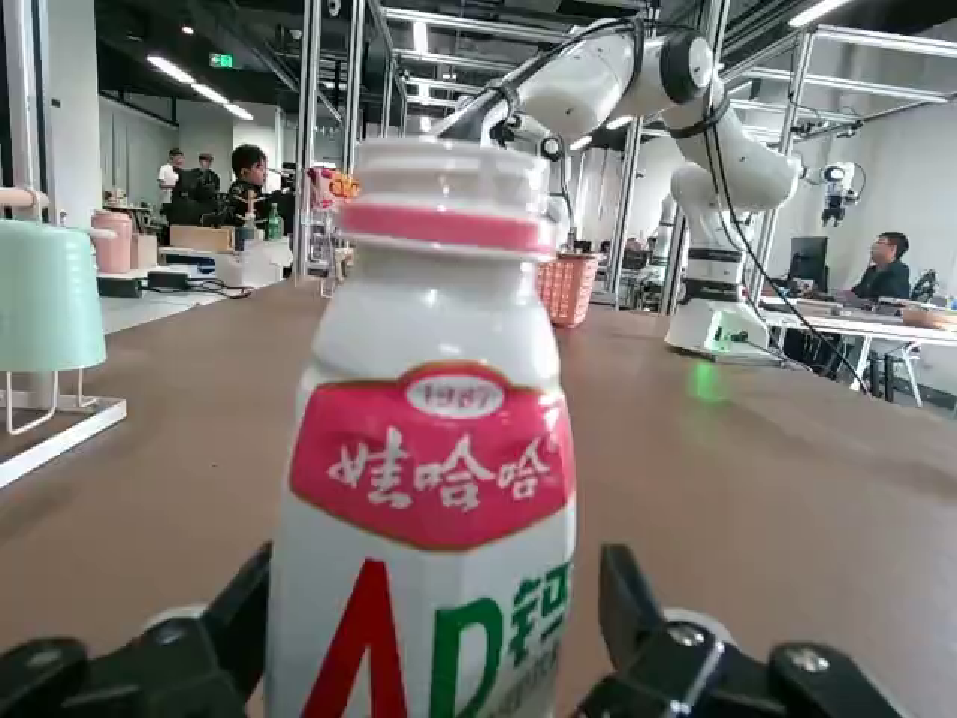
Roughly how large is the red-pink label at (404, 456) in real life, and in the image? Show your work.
Real size ≈ 4.9 cm
Endpoints: (293, 456), (571, 456)
Size in pixels = 571 - 293 = 278 px
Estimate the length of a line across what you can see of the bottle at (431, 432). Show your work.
Real size ≈ 4.8 cm
Endpoints: (298, 424), (569, 442)
Size in pixels = √((569 - 298)² + (442 - 424)²) = 272 px
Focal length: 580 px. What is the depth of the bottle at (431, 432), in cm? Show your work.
Depth = focal length · real size / size in pixels = 580 · 4.8 / 272 = 10.2 cm
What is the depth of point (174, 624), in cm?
10.0
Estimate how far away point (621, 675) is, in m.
0.082
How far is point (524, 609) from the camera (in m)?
0.104
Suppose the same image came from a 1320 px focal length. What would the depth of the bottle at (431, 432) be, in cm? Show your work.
Depth = focal length · real size / size in pixels = 1320 · 4.8 / 272 = 23.3 cm
